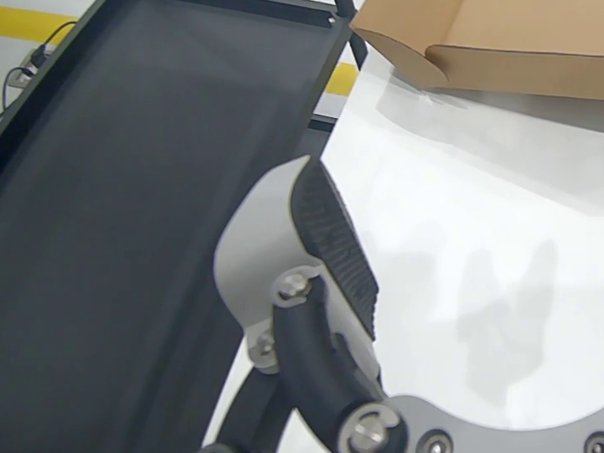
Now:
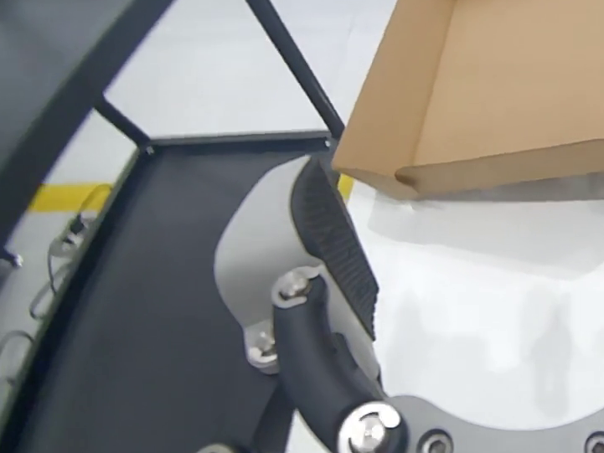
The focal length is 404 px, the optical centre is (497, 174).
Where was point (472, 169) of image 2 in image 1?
[515, 68]
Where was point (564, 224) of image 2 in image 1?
[595, 158]
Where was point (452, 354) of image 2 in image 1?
[449, 269]
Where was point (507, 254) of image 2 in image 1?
[527, 175]
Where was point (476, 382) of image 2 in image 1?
[471, 303]
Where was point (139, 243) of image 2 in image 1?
[101, 86]
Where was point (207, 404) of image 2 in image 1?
[156, 272]
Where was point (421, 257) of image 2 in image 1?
[431, 159]
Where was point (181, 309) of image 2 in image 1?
[140, 167]
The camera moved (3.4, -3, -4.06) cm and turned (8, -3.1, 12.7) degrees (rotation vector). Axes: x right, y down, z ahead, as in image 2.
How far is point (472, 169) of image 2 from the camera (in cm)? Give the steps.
In image 1: (515, 68)
Lens distortion: small
Corrected for the turn = (515, 68) rotated by (-8, 3.1, -12.7) degrees = (519, 122)
Parallax in x = 519 - 472 = 47 px
Pixels from centre = 519 - 497 = 22 px
Depth = (focal length · move right - pixels from centre · move ahead) / parallax = (404 · 3.4 - 22 · (-4.06)) / 47 = (1373.6 - (-89.32)) / 47 = 1462.92 / 47 = 31.1 cm
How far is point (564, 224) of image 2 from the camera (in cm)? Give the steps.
In image 1: (595, 158)
Lens distortion: small
Corrected for the turn = (595, 158) rotated by (-8, 3.1, -12.7) degrees = (619, 190)
Parallax in x = 619 - 564 = 55 px
Pixels from centre = 619 - 497 = 122 px
Depth = (focal length · move right - pixels from centre · move ahead) / parallax = (404 · 3.4 - 122 · (-4.06)) / 55 = (1373.6 - (-495.32)) / 55 = 1868.92 / 55 = 34.0 cm
